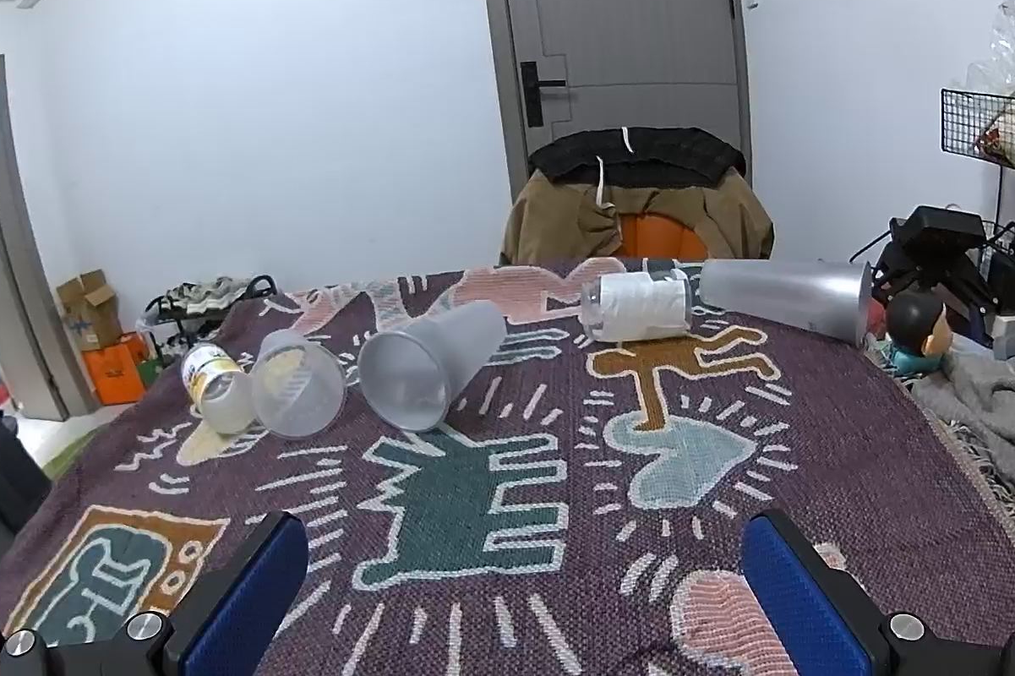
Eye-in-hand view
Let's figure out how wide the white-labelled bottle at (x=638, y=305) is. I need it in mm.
Approximately 65 millimeters.
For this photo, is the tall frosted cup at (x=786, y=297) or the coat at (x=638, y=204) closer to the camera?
The tall frosted cup.
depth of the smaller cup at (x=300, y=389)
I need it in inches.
Approximately 16.1 inches.
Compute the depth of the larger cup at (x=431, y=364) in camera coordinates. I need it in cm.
Approximately 38.8 centimeters.
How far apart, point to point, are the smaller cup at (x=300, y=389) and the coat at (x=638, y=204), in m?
Approximately 0.921 meters.
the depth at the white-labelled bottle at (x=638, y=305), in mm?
Approximately 476 millimeters.
